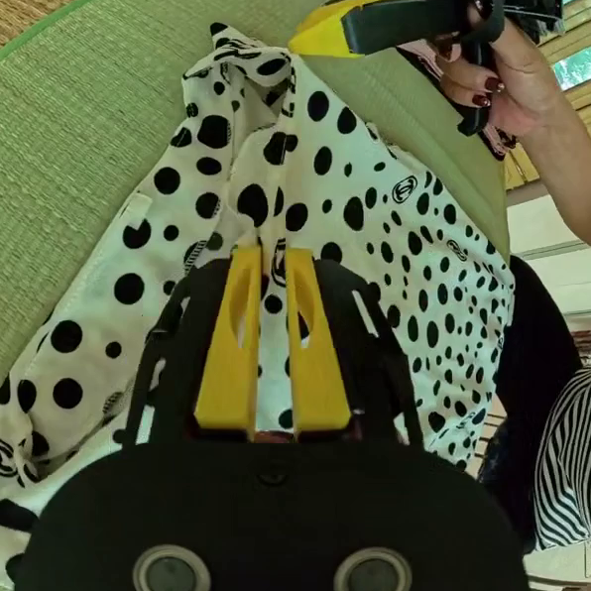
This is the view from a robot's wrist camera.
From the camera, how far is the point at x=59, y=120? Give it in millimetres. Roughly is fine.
123 millimeters
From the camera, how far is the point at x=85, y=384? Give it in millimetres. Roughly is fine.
131 millimeters
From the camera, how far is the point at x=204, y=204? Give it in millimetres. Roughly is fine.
173 millimeters
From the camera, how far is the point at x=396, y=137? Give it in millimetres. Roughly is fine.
311 millimeters
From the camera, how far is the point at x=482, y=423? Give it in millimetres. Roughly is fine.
362 millimeters
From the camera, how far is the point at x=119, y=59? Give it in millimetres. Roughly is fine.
142 millimeters
